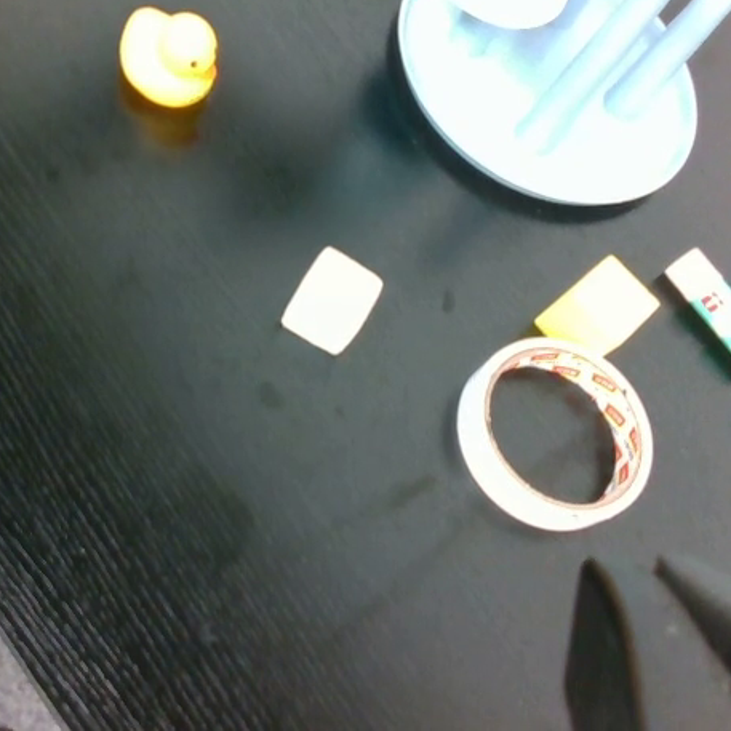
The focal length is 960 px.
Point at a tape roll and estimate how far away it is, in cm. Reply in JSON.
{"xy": [557, 355], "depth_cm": 48.9}
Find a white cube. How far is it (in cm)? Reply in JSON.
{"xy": [330, 307], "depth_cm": 46.0}
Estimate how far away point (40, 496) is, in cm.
41.1
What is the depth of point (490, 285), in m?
0.513
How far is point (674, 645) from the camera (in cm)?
9.1
